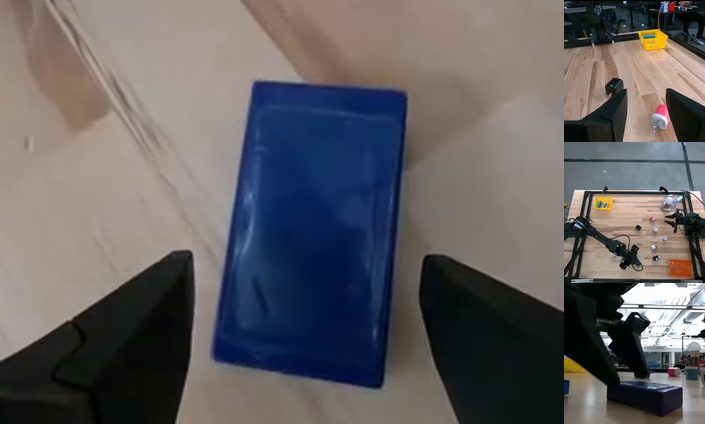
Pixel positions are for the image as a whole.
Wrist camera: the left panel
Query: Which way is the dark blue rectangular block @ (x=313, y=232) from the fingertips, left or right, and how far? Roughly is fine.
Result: right 1 millimeter
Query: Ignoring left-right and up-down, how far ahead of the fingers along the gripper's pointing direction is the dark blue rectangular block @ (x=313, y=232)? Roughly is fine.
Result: approx. 6 millimeters
